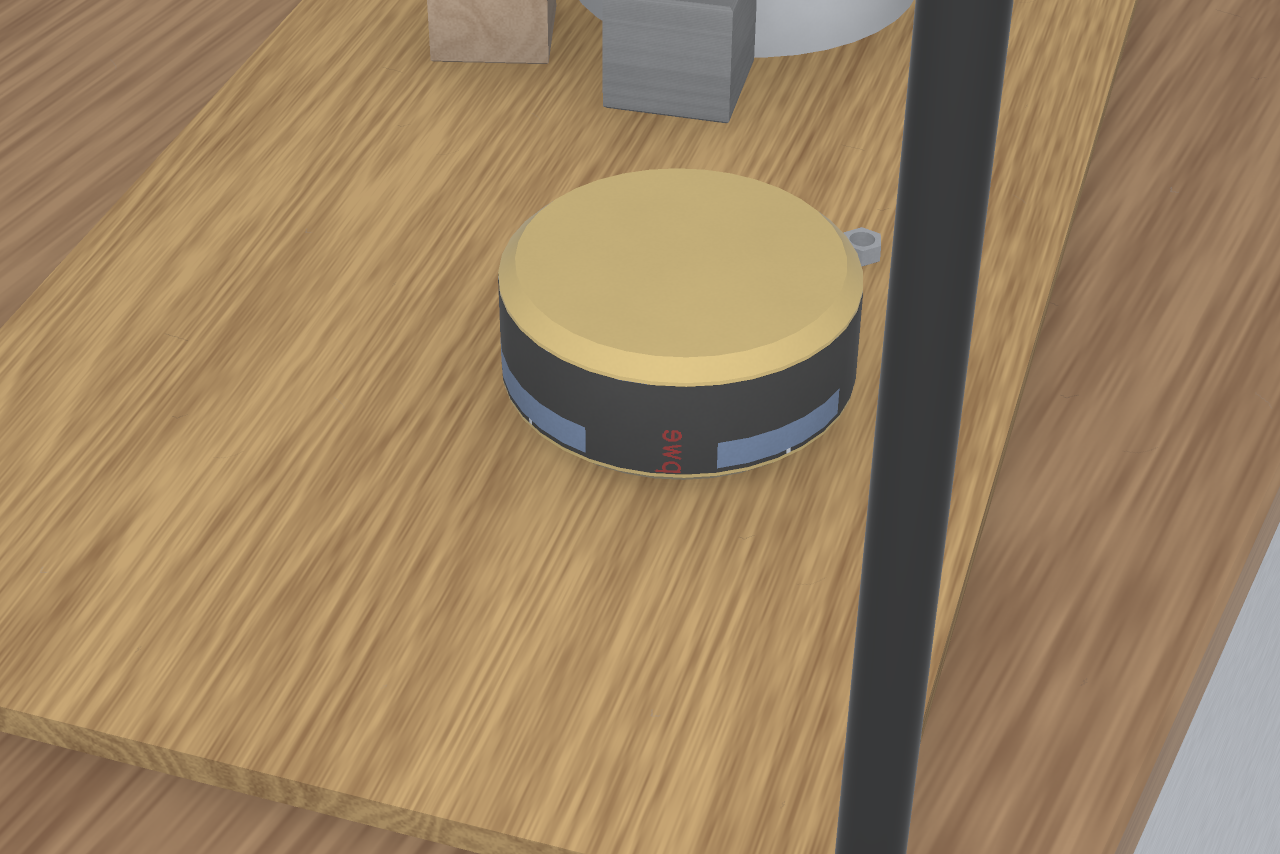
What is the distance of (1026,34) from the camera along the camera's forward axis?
665 millimetres

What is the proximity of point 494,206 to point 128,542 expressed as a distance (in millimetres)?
154

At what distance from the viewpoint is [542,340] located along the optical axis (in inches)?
19.29

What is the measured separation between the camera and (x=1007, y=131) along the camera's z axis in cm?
62.1

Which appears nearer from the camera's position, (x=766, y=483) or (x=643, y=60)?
(x=766, y=483)

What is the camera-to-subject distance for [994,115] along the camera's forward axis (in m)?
0.29

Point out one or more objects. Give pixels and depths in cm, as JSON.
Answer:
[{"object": "nut", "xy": [865, 245], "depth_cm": 57.4}]

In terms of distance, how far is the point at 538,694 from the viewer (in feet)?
1.47

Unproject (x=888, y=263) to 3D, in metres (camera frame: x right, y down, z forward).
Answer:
(0.064, -0.042, 0.570)

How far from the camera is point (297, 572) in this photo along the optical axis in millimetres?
477

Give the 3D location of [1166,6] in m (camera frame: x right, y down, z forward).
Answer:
(0.167, -0.133, 0.696)

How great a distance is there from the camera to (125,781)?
1.443 feet

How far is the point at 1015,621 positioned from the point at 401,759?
138 millimetres

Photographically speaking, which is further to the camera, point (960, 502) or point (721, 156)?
point (721, 156)

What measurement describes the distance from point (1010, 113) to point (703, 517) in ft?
0.65

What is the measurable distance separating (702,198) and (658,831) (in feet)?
0.56

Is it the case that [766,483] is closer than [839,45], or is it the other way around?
[766,483]

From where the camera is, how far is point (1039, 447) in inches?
20.63
